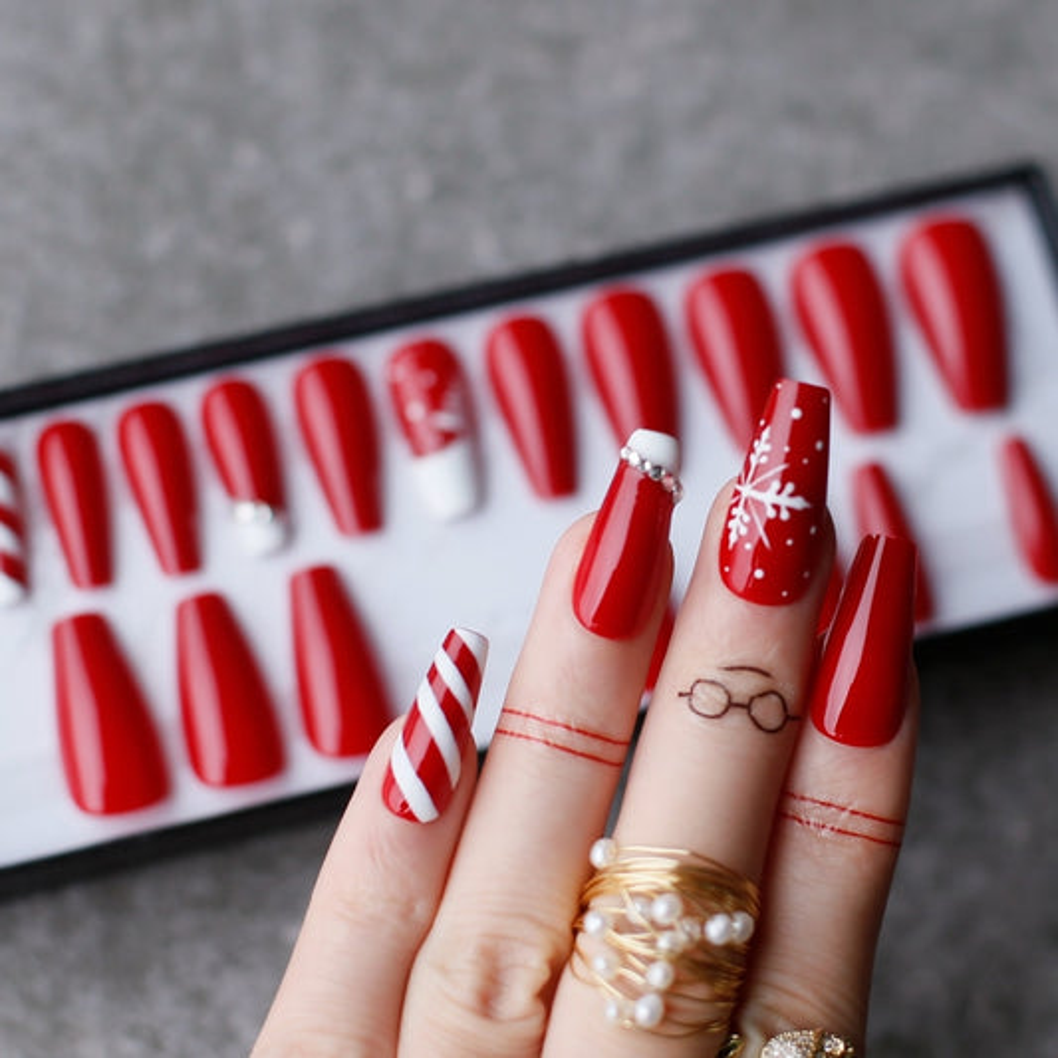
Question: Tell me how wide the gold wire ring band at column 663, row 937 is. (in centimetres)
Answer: 2 cm

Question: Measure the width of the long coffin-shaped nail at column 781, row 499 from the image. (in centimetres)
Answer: 1 cm

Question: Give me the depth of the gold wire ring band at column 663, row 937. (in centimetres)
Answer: 20 cm

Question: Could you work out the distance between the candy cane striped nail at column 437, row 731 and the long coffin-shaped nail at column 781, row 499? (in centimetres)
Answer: 5 cm

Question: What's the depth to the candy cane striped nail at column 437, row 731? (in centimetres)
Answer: 21 cm

